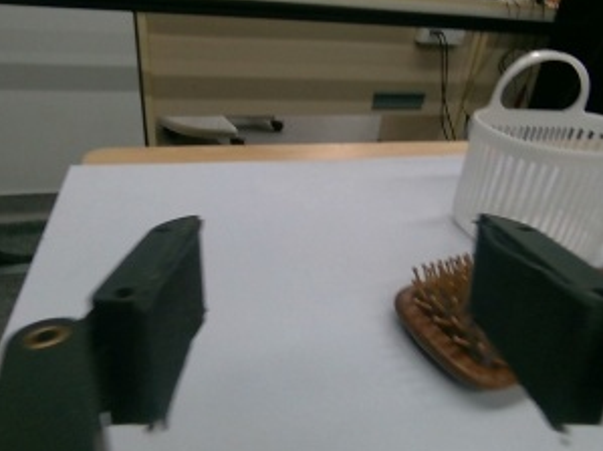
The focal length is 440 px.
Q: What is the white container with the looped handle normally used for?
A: It is normally used for holding or carrying items.
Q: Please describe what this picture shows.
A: The picture shows a white tabletop holding a wooden hairbrush with its bristles facing up and a white basket, with dark gripper fingers visible on either side in the foreground.
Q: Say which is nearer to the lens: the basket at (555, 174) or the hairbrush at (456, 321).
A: hairbrush
